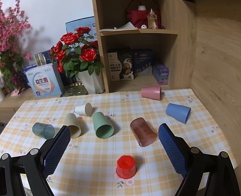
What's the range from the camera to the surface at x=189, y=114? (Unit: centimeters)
50.5 cm
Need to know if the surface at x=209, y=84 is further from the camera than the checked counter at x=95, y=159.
yes
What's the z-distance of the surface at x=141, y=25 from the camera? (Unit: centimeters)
64.5 cm
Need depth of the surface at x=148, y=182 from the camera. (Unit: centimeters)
28.5 cm
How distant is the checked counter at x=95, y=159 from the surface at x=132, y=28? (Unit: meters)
0.581 m
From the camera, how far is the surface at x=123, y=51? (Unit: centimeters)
79.4 cm
